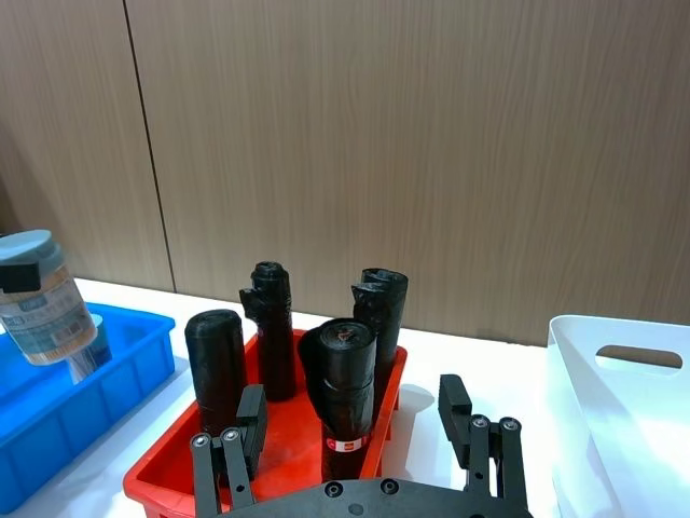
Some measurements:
Guess how far pixel (317, 299) is from the lens. Answer: 682 millimeters
Pixel (356, 343) vs pixel (635, 406): is the first one farther from the camera? Answer: no
Give the depth of pixel (150, 503) relative to the camera. Answer: 293 millimeters
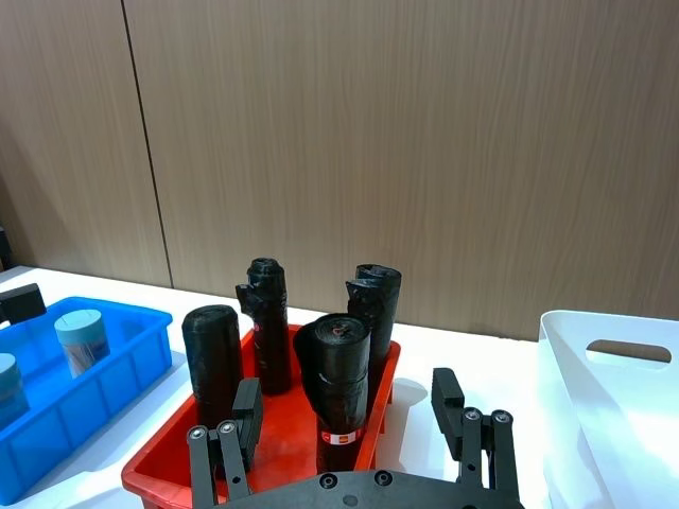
Guess how far pixel (490, 365) is from the lens. Answer: 546 millimeters
Pixel (221, 315) vs pixel (221, 181): is the first one farther from the camera? Answer: no
Give the depth of pixel (110, 218) relative to the camera. Answer: 754 millimeters
